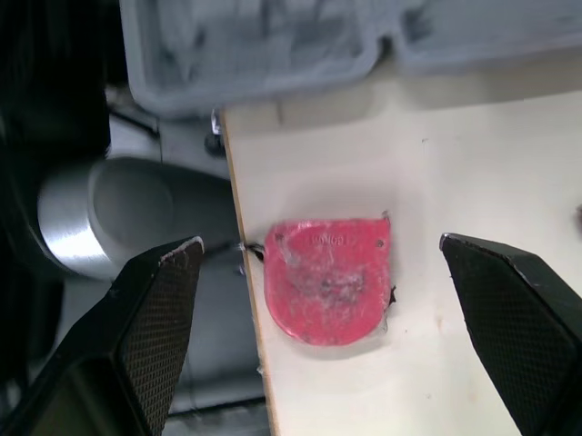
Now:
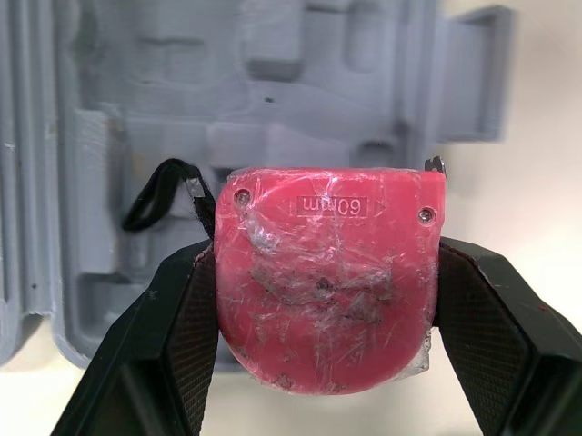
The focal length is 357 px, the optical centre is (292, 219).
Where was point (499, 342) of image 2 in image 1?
on the gripper
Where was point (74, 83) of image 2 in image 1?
out of view
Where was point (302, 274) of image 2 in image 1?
moved
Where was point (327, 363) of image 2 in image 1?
moved
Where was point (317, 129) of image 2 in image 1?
out of view
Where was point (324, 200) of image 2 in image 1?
moved
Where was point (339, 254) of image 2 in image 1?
moved
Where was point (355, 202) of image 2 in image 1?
moved
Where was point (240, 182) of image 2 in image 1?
moved
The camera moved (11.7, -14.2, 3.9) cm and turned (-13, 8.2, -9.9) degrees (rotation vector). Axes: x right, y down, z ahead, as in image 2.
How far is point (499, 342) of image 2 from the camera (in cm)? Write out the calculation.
Match in image 1: it moves with the camera, so can't triangulate
Depth by eye: about 6.4 cm
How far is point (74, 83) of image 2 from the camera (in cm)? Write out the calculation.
Match in image 1: out of view, so can't triangulate
Depth by eye: about 10.8 cm
